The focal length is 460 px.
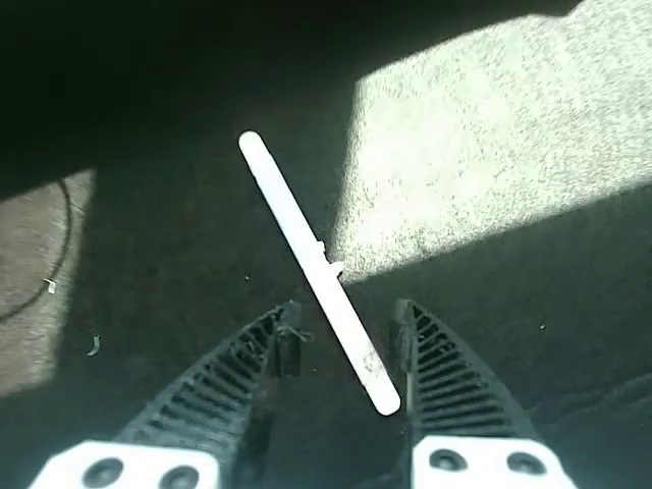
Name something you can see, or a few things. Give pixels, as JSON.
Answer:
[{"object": "white pen", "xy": [317, 269]}]

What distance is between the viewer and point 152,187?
0.26 m

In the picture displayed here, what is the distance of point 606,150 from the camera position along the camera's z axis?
0.774 ft

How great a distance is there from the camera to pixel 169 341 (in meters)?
0.24

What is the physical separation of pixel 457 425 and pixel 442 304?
0.15m

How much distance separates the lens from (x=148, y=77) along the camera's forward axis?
28.0 cm

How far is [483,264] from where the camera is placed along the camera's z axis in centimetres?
23.2

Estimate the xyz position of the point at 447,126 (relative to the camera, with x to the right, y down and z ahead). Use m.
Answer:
(0.069, -0.060, 0.250)

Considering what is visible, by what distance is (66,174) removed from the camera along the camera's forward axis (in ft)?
0.90

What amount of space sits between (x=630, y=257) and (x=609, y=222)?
0.02 m

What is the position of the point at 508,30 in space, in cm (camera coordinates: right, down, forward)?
(10.5, -11.5, 25.8)

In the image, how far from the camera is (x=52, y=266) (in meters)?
0.26

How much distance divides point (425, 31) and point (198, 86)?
0.445 ft

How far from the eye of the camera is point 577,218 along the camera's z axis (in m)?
0.23

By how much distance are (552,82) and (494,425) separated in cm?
22.0
